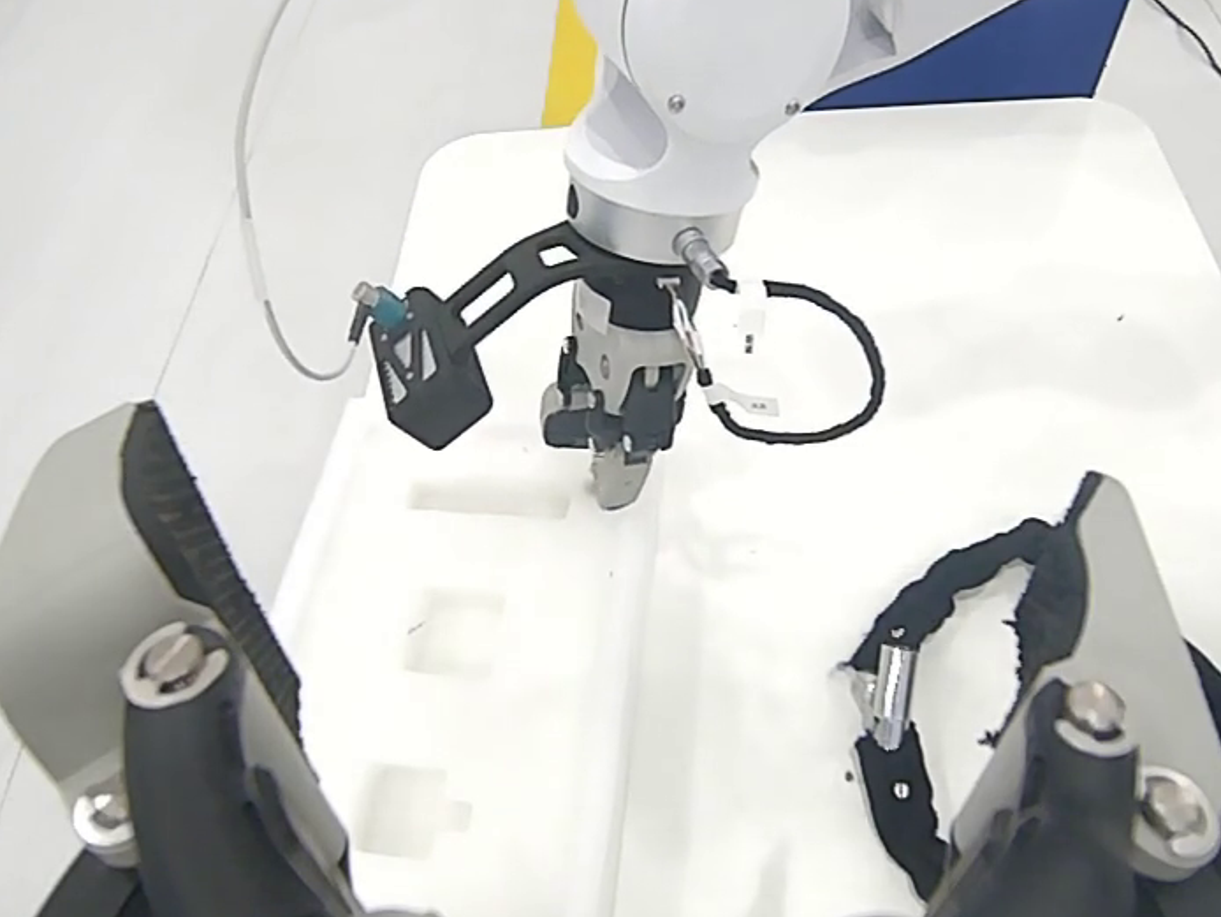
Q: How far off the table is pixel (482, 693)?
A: 0.031m
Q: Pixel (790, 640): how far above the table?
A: 0.000m
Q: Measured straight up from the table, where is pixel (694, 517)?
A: 0.000m
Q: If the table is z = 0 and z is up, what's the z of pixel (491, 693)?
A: 0.030m
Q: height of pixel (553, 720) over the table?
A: 0.029m
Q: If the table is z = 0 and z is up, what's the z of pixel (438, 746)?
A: 0.035m
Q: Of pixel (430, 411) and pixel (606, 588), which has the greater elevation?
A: Pixel (430, 411)
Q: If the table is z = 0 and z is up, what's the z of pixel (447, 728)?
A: 0.034m
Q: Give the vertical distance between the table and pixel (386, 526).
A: 0.033m
